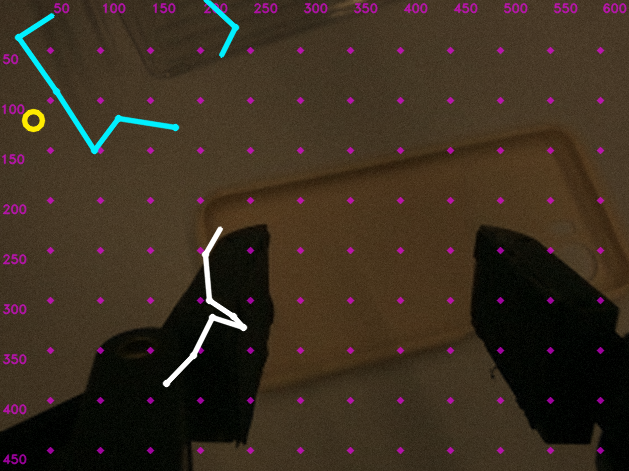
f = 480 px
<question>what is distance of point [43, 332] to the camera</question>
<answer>0.188 m</answer>
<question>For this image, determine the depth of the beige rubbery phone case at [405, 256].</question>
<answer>0.198 m</answer>
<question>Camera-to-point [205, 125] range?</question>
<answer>0.217 m</answer>
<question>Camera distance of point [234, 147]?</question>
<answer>0.214 m</answer>
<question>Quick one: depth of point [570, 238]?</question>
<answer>0.201 m</answer>
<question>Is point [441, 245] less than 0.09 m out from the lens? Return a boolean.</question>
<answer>False</answer>
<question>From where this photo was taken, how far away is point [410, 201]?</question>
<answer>0.206 m</answer>
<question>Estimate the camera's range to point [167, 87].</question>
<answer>0.223 m</answer>
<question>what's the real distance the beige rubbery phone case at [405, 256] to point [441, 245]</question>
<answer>0.016 m</answer>
